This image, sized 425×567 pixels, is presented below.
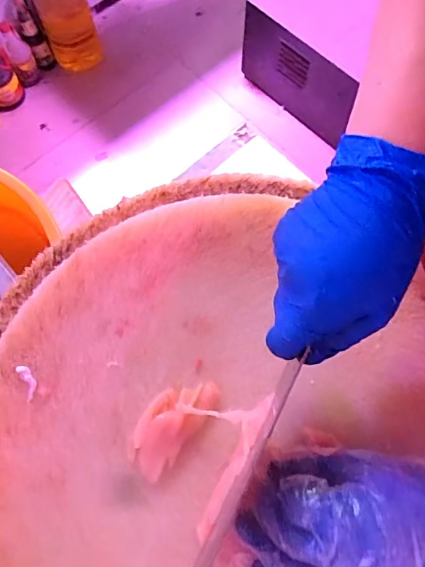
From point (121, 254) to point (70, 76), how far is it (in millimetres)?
1299

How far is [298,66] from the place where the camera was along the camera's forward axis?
1221mm

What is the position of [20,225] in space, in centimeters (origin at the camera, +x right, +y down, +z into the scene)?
(-44.5, -13.5, 102.6)

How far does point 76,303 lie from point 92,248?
4.7 centimetres

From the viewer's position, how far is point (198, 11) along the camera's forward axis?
1.573 meters

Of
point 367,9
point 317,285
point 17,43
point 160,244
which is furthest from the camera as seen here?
point 17,43

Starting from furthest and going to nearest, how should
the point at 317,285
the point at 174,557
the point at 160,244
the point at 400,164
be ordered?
the point at 160,244, the point at 174,557, the point at 317,285, the point at 400,164

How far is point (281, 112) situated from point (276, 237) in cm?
128.9

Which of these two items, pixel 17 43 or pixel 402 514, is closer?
pixel 402 514

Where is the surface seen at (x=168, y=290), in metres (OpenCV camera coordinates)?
(-0.036, 0.005, 0.368)

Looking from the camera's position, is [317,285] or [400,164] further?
[317,285]

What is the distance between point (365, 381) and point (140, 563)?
21.4cm

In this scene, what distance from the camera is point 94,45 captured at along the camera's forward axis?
1.408 m

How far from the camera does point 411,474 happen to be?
27.5 cm

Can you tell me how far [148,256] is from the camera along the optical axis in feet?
1.222

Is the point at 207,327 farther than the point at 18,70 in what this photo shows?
No

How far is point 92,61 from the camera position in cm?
143.8

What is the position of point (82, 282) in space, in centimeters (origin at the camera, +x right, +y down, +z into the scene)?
(-10.6, -0.1, 36.4)

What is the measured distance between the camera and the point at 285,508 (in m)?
0.269

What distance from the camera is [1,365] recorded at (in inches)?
13.62

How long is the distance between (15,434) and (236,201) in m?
0.251

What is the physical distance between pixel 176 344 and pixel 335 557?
177 millimetres

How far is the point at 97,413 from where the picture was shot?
34.7 centimetres
